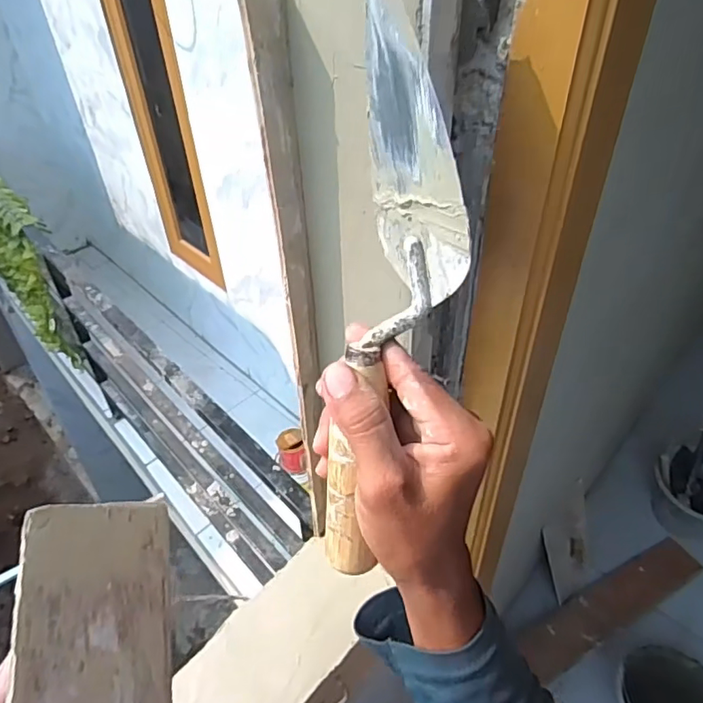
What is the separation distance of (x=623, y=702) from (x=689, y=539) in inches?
24.48

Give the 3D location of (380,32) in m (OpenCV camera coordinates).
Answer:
(0.014, -0.150, 0.247)

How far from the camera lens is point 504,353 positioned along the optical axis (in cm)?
40.6

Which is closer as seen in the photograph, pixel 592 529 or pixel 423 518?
pixel 423 518

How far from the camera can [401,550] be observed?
27.2 centimetres

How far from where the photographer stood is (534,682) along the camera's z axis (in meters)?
0.330

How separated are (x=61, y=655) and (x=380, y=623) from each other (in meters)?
0.200

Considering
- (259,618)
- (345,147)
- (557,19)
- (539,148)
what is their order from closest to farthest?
(557,19) < (539,148) < (345,147) < (259,618)

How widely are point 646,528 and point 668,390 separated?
0.437m

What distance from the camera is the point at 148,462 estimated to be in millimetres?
2051

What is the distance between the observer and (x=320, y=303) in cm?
43.5

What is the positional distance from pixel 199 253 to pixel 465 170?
6.712ft

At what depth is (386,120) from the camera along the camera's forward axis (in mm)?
271

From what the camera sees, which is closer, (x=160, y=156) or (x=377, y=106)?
(x=377, y=106)

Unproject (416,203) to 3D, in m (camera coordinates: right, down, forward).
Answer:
(0.033, -0.076, 0.272)

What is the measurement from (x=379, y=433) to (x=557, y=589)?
143.7cm

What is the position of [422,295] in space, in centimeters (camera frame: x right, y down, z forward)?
(3.9, -3.1, 29.3)

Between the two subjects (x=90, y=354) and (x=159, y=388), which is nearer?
(x=159, y=388)

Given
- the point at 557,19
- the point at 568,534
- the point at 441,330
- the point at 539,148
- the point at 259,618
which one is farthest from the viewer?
the point at 568,534

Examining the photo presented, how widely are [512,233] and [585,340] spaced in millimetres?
1030

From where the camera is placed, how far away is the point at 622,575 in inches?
61.87

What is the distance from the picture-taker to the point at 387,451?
0.265 m

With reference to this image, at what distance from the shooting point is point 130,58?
6.013 feet
